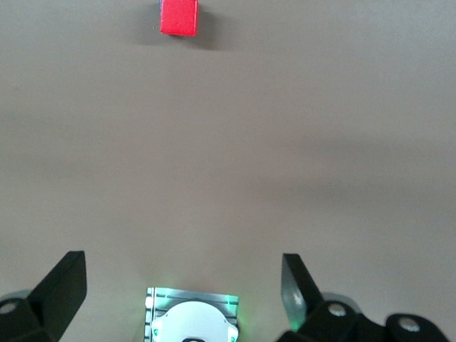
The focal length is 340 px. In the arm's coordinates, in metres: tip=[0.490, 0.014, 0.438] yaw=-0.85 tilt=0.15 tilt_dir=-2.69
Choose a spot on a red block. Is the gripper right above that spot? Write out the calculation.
Red block: pixel (177, 9)
Spot straight below the gripper: (210, 109)
Offset right in the image ≈ -0.041 m
Offset up in the image ≈ 0.155 m
Image right, in the arm's axes = (cos(yaw), sin(yaw)) = (cos(-0.85), sin(-0.85)) = (0.660, -0.751)
Image up, in the arm's axes = (-sin(yaw), cos(yaw)) = (0.751, 0.660)
Move = offset right × image right + offset up × image up = -0.041 × (0.660, -0.751) + 0.155 × (0.751, 0.660) = (0.089, 0.133) m
New position = tip + move = (0.490, 0.014) + (0.089, 0.133) = (0.579, 0.147) m
Length of the move = √(0.089² + 0.133²) = 0.160 m
Lined up (within 0.02 m)? 0.160 ≥ 0.02, so no
